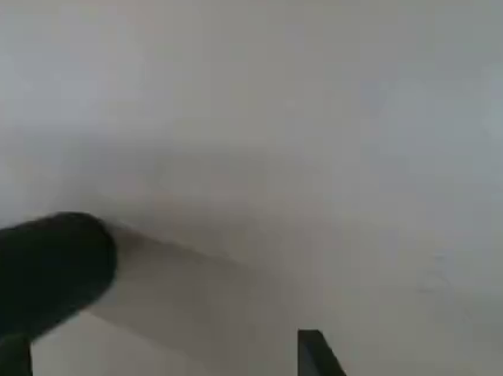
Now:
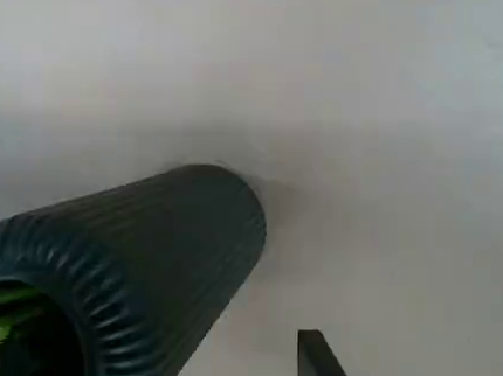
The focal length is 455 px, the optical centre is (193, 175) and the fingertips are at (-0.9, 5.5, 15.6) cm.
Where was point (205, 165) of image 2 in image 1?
[76, 213]
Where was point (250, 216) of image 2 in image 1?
[99, 263]
